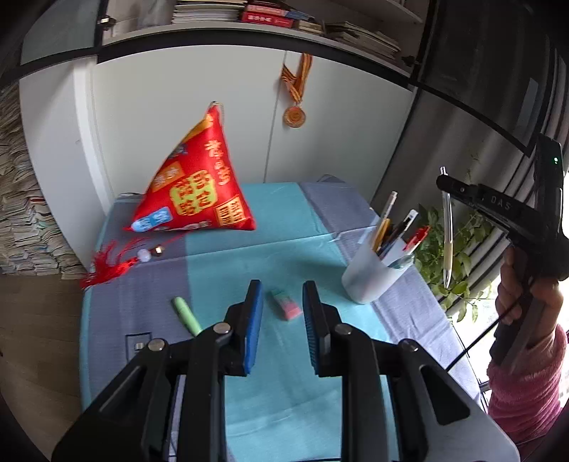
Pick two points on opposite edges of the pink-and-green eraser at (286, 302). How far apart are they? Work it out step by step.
Actual size ~ 4.2 cm
Edge pixels: (279, 290), (295, 317)
Size in the image = sqrt((295 - 279)**2 + (317 - 290)**2) = 31 px
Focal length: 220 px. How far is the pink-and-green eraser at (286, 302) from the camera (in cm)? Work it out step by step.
Distance from the camera = focal length * actual size / size in the image = 220 * 4.2 / 31 = 29.8 cm
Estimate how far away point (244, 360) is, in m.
0.068
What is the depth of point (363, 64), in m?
0.512
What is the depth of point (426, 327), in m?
0.283
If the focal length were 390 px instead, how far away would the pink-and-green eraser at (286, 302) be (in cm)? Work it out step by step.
Distance from the camera = focal length * actual size / size in the image = 390 * 4.2 / 31 = 52.8 cm
